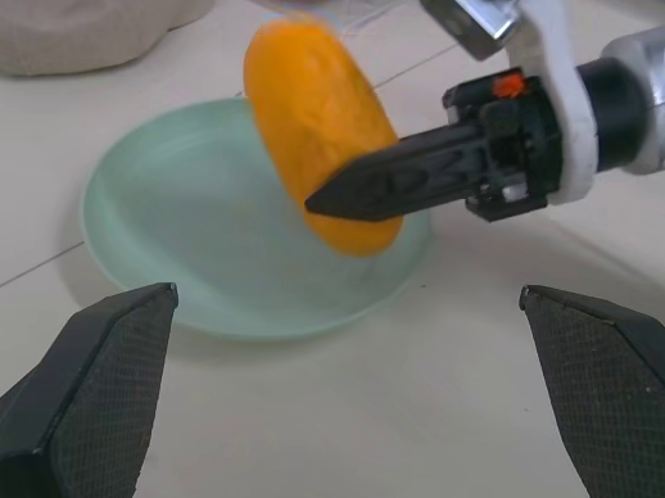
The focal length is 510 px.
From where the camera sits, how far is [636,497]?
0.228ft

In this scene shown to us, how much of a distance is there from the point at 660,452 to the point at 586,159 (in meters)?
0.14

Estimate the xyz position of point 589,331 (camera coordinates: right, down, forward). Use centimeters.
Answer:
(4.1, 1.3, 8.2)

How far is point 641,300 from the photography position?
0.906ft

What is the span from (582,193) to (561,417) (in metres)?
0.13

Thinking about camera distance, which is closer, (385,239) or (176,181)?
(385,239)

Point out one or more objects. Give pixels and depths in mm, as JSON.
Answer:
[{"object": "fruit", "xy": [324, 132], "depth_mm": 202}, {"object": "plate", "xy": [177, 236], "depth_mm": 262}]

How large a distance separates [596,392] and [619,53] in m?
0.17

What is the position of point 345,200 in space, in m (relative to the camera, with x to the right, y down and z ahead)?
(0.005, -0.019, 0.204)

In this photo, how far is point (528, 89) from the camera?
0.19m

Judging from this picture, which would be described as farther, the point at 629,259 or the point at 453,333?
the point at 629,259

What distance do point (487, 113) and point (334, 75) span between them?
62 millimetres

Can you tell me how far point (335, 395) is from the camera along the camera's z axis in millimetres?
214

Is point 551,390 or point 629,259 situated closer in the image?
point 551,390

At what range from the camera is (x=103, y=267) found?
22.9 centimetres

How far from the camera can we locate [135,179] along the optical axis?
286 millimetres

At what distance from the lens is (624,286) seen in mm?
282

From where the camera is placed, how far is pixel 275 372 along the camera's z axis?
217mm
